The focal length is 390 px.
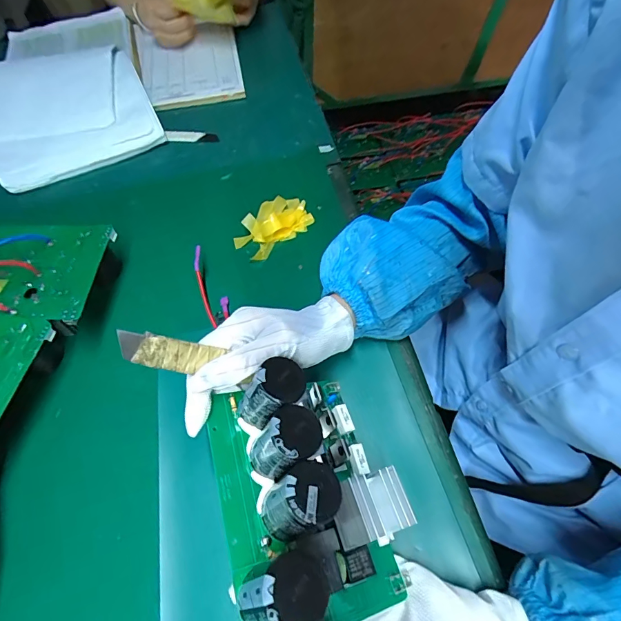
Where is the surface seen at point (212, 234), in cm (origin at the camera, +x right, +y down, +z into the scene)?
(-13.4, -10.5, 53.3)

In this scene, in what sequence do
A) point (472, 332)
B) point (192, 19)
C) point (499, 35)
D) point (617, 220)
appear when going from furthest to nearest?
point (499, 35)
point (192, 19)
point (472, 332)
point (617, 220)

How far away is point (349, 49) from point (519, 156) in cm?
69.6

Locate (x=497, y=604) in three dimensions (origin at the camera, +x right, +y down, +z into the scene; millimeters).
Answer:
(115, 180, 238)

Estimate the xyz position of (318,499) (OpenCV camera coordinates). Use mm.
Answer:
(4, 106, 218)

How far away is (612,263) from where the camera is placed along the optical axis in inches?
8.20

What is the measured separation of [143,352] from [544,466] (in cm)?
36.2

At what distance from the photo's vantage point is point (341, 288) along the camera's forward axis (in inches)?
13.42

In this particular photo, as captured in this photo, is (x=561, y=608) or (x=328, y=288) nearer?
(x=561, y=608)

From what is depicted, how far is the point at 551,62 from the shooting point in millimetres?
246

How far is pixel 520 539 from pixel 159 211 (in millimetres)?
548

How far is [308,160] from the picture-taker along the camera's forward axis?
523 millimetres

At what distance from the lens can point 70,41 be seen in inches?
29.73

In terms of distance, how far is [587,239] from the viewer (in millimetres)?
230

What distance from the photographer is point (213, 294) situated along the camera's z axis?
0.431m

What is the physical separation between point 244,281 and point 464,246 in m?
0.234

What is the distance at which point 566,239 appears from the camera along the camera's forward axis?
0.245 metres

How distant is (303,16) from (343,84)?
6.17 inches

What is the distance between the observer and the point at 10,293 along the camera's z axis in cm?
35.6

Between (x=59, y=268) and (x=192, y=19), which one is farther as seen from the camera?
(x=192, y=19)

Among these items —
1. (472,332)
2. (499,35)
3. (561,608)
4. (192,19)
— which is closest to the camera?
(561,608)

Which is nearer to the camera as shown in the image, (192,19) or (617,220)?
(617,220)

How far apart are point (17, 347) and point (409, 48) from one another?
938mm
